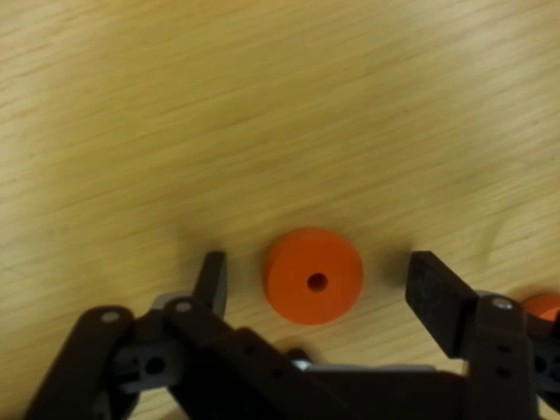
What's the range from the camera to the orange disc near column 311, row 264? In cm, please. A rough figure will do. 15
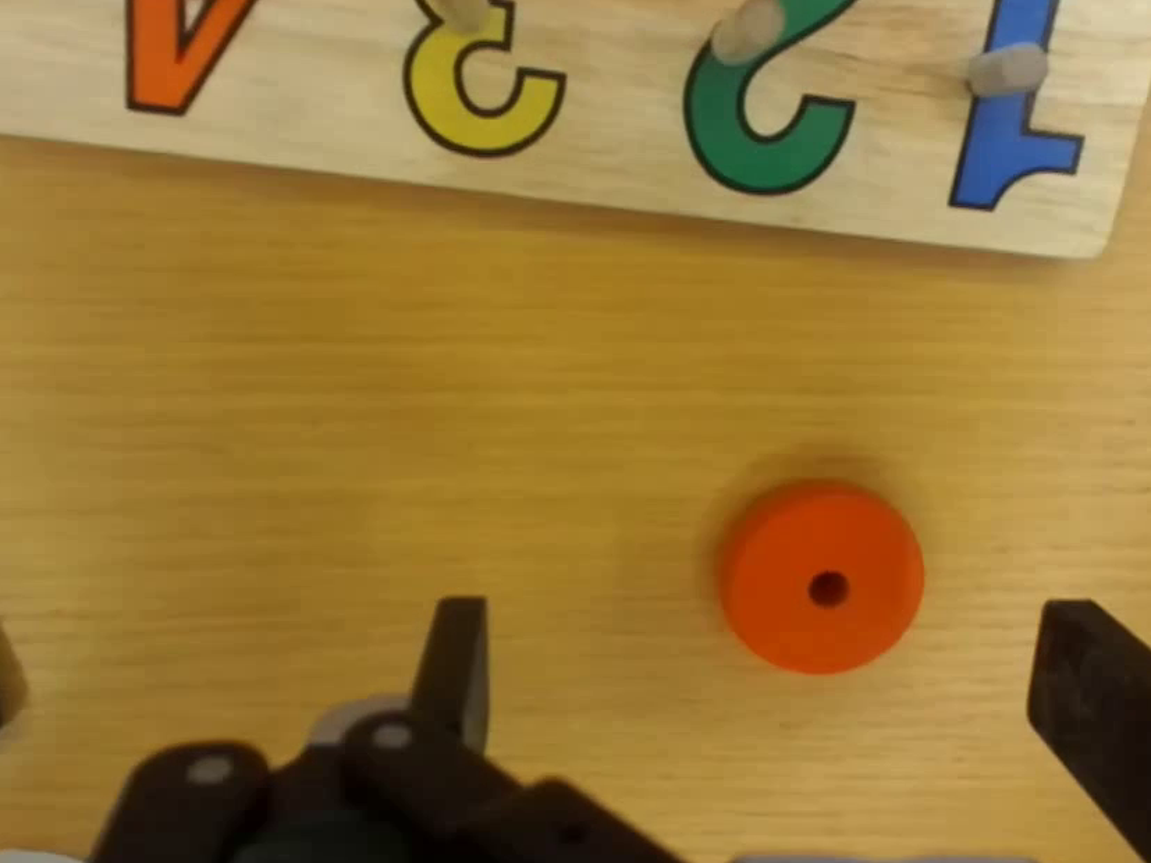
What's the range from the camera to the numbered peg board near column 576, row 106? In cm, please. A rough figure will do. 16
